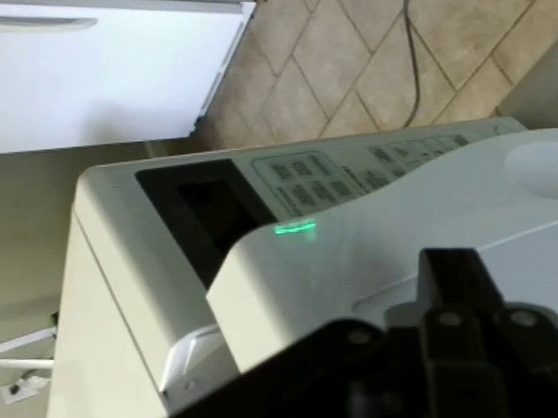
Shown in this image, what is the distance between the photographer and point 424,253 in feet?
0.534

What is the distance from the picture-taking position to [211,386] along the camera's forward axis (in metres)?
0.246

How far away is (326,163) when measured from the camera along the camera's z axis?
0.331m

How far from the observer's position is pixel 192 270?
254 millimetres

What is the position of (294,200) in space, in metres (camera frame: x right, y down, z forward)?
(0.008, -0.004, 0.301)

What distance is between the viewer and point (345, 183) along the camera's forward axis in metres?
0.322

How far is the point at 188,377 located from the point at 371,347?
14.0 centimetres

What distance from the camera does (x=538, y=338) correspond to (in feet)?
0.387

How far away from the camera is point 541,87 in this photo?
0.428 metres

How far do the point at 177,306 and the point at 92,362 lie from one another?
0.089 m

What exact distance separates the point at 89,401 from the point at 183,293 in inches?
4.40

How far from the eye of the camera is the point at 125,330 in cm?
26.4

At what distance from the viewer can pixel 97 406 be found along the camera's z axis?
12.20 inches

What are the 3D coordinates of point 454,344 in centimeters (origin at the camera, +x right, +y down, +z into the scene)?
(3.2, 2.5, 11.7)

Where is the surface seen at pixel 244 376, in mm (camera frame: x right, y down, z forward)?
(-6, 28, 109)
